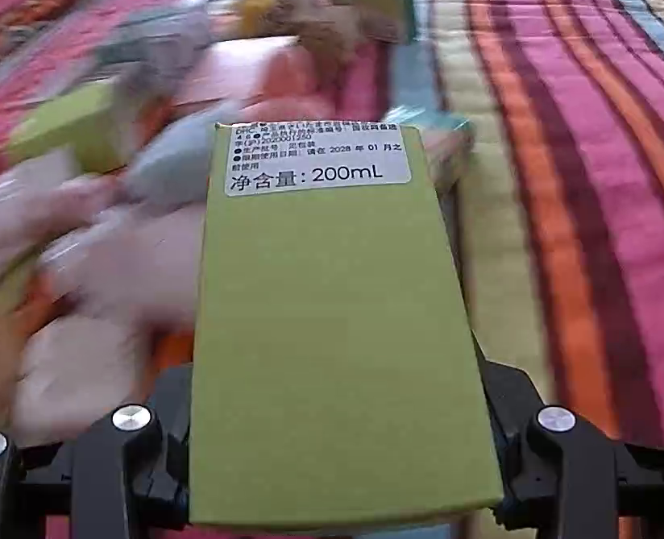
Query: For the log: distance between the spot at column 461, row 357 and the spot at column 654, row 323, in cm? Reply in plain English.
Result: roughly 15.1 cm
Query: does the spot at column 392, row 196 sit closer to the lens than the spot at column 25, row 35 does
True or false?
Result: True
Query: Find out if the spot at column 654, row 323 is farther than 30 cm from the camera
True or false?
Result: False
